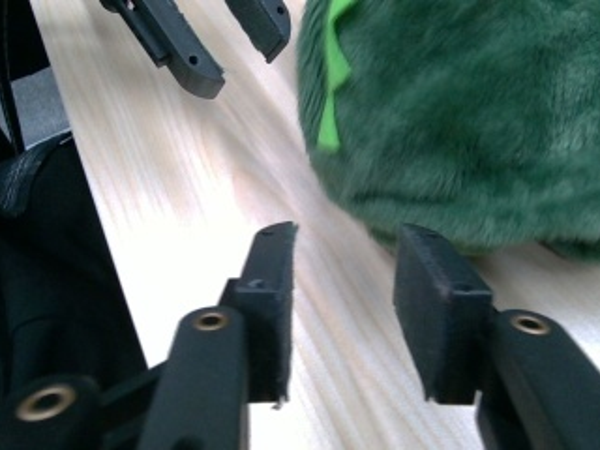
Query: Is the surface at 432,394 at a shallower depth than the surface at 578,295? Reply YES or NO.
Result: YES
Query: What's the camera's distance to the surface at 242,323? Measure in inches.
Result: 2.7
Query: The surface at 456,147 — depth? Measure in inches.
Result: 5.2
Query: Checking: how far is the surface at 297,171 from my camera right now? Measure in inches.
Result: 7.7
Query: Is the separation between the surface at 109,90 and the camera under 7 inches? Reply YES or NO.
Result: NO
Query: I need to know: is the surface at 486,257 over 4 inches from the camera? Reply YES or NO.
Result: YES
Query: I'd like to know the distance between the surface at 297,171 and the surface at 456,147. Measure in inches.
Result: 3.2
